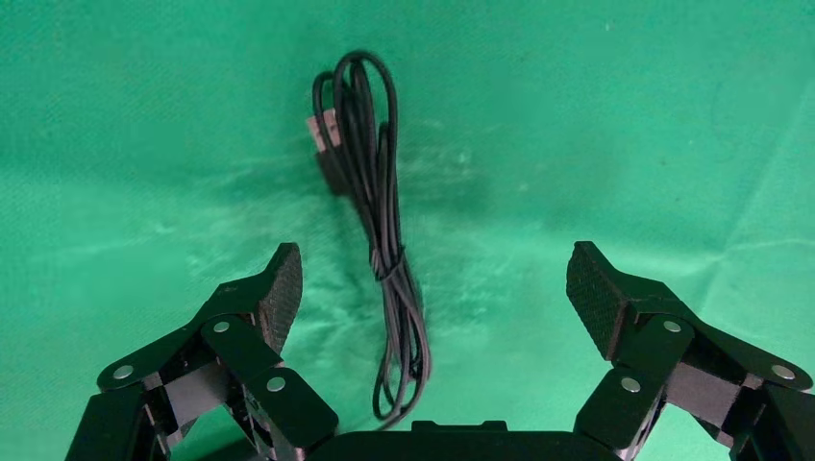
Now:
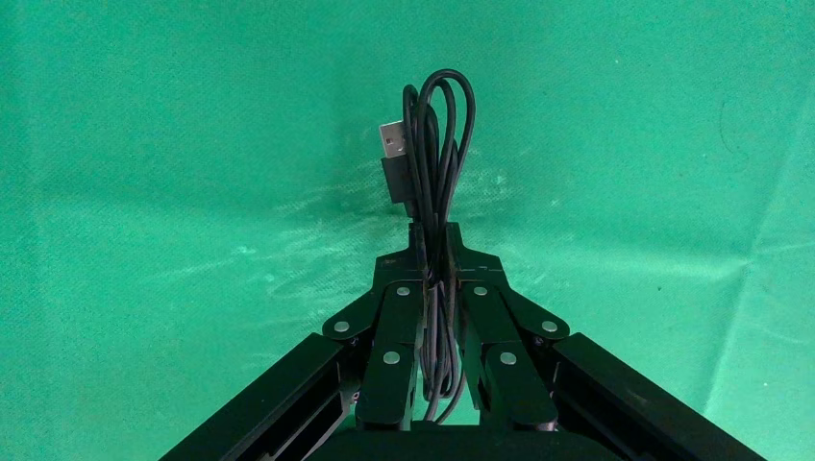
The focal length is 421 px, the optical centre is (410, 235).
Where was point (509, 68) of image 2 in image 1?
[481, 26]
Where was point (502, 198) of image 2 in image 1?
[464, 179]
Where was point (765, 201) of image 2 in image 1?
[747, 195]
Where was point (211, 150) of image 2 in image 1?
[113, 107]
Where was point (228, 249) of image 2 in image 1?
[141, 226]
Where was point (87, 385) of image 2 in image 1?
out of view
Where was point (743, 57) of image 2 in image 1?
[748, 31]
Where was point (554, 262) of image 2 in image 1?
[517, 252]
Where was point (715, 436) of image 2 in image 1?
on the gripper
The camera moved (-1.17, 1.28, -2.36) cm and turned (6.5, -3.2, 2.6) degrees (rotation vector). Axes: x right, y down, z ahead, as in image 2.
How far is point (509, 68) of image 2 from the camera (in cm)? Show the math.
Same point in image 1: (481, 26)
Lens distortion: small
Without the rotation = (481, 26) rotated by (-6.5, 3.2, -2.6) degrees = (493, 77)
Parallax in x = 493 - 509 = -16 px
Pixels from centre = 493 - 410 = 83 px
Depth = (focal length * move right - pixels from centre * move ahead) / parallax = (421 * (-1.17) - 83 * (-2.36)) / (-16) = (-492.57 - (-195.88)) / (-16) = -296.69 / (-16) = 18.5 cm
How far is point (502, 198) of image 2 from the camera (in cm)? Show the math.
Same point in image 1: (464, 179)
Lens distortion: small
Without the rotation = (464, 179) rotated by (-6.5, 3.2, -2.6) degrees = (486, 224)
Parallax in y = 224 - 198 = 26 px
Pixels from centre = 224 - 235 = -11 px
Depth = (focal length * move down - pixels from centre * move ahead) / parallax = (421 * 1.28 - (-11) * (-2.36)) / 26 = (538.88 - 25.96) / 26 = 512.92 / 26 = 19.7 cm
